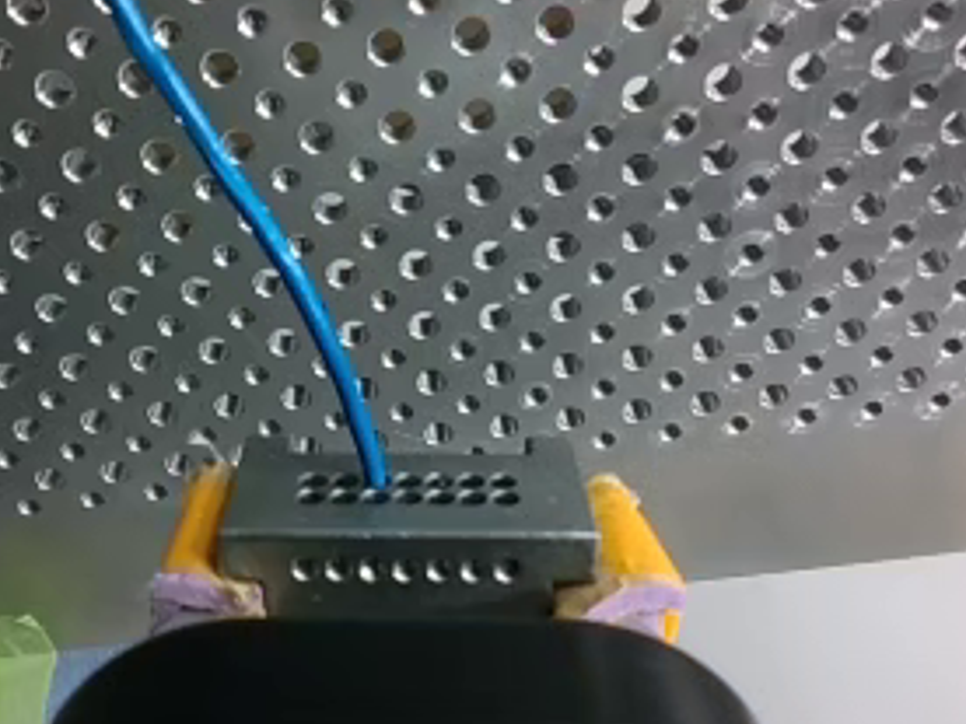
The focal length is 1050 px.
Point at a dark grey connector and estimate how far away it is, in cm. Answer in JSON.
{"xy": [404, 522], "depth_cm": 10.5}
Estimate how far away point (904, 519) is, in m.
0.343
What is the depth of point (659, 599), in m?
0.107
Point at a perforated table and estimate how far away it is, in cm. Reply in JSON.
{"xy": [785, 253], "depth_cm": 28.7}
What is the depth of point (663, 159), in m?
0.267
